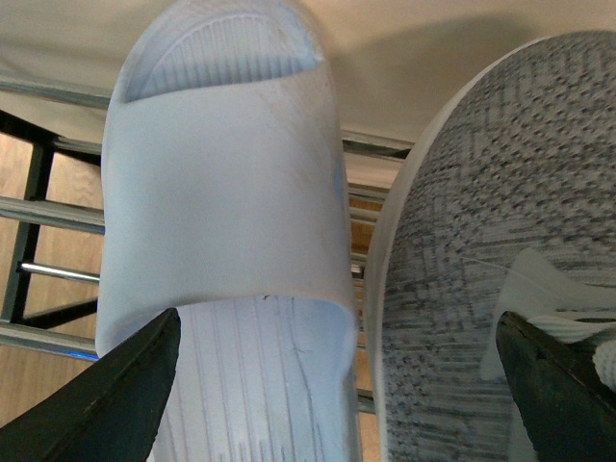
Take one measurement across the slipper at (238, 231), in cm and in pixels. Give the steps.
Real size: about 8.5 cm
Opposite edges: (104, 235), (350, 228)
Size in the image = sqrt((350 - 104)^2 + (235 - 228)^2) = 246 px
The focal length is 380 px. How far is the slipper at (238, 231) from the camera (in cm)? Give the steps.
Distance from the camera = focal length * real size / size in the image = 380 * 8.5 / 246 = 13.1 cm
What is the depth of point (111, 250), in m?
0.128
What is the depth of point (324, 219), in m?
0.126
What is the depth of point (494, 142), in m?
0.118
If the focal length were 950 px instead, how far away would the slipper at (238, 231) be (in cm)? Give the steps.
Distance from the camera = focal length * real size / size in the image = 950 * 8.5 / 246 = 32.8 cm
